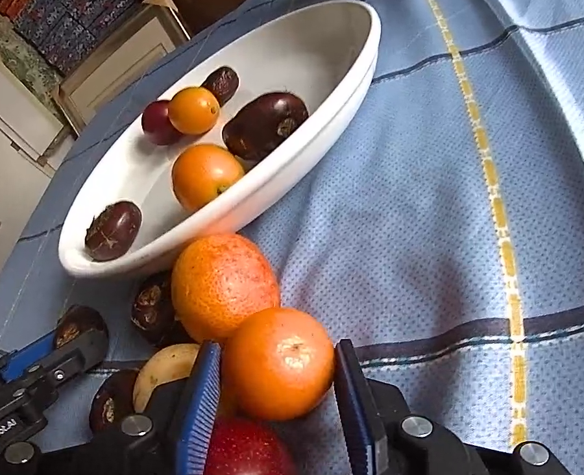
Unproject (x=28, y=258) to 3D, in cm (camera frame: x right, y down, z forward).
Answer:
(-33.4, 2.4, 42.7)

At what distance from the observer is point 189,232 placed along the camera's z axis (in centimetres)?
14.8

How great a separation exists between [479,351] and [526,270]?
0.032 m

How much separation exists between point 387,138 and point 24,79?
1.627 meters

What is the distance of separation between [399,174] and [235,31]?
1.339 ft

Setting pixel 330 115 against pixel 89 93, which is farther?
pixel 89 93

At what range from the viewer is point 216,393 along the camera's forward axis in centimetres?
10.9

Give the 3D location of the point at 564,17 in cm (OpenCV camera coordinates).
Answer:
(16.0, -12.9, 16.7)

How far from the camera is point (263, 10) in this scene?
1.544 ft

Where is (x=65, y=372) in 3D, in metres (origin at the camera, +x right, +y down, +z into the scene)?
(-0.117, 0.069, 0.174)

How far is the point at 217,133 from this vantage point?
284mm

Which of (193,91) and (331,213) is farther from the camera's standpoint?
(193,91)

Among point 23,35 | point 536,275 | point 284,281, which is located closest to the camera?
point 536,275

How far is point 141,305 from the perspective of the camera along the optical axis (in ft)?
0.594

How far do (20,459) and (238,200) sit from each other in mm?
111

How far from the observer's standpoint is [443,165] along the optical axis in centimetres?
15.9

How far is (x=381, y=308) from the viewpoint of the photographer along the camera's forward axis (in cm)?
13.8

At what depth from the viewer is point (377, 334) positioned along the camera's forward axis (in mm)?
132

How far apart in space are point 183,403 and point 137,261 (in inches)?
3.41

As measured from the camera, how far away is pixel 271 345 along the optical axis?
0.361ft

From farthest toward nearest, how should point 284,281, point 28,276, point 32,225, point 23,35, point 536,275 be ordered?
point 23,35, point 32,225, point 28,276, point 284,281, point 536,275

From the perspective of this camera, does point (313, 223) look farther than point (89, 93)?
No
